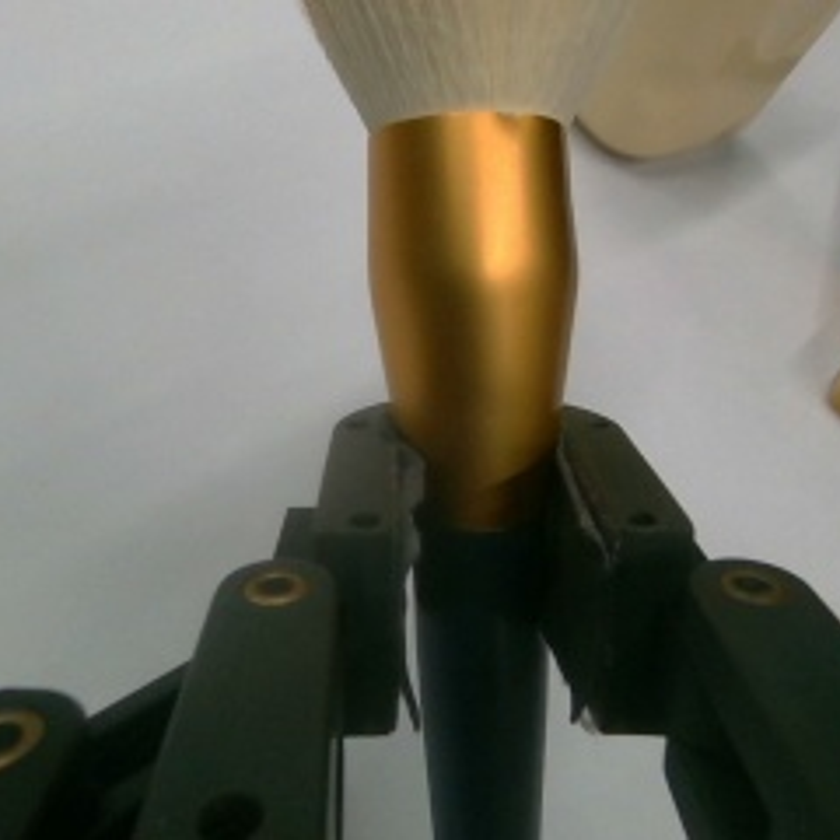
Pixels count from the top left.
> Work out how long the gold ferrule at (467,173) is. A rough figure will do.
around 40 mm
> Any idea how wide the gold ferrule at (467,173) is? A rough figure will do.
Something like 19 mm.
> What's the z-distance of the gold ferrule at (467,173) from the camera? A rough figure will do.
70 mm.
